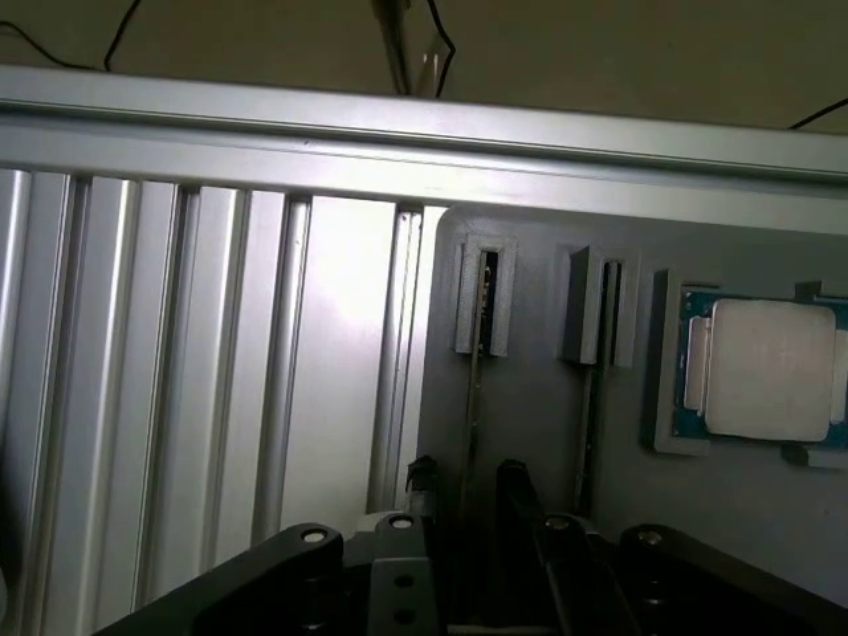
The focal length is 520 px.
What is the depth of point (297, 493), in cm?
18.0
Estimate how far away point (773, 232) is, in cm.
17.3
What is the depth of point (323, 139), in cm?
18.4
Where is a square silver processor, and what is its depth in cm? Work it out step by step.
Pixel: (770, 365)
Edges: (765, 439), (775, 300)
Span in the image = sqrt((775 - 765)^2 + (439 - 300)^2) = 139 px
True span: about 4.2 cm
Depth = focal length * true span / span in the image = 520 * 4.2 / 139 = 15.7 cm
